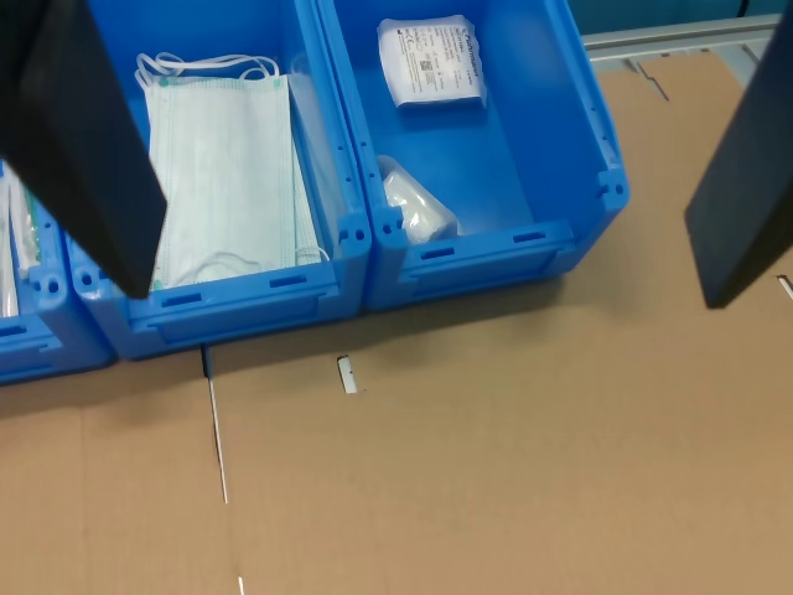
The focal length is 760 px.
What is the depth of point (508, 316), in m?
0.510
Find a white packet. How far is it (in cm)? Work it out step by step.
Position in the image: (430, 62)
Endpoints: (381, 66), (480, 60)
Size in pixels = √((480 − 381)² + (66 − 60)²) = 99 px
Real size ≈ 7.4 cm
Distance = focal length × real size / size in pixels = 760 × 7.4 / 99 = 56.8 cm
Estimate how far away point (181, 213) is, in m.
0.500
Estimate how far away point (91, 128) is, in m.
0.095
